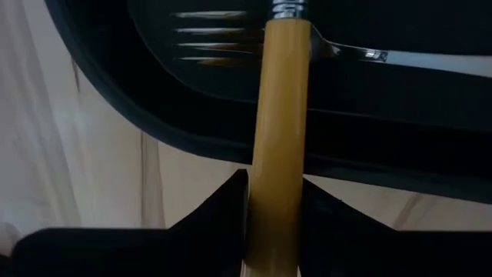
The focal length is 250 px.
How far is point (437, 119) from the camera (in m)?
0.105
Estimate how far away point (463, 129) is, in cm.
10.5
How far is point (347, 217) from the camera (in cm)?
6.6
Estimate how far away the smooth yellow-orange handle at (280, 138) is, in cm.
8.5
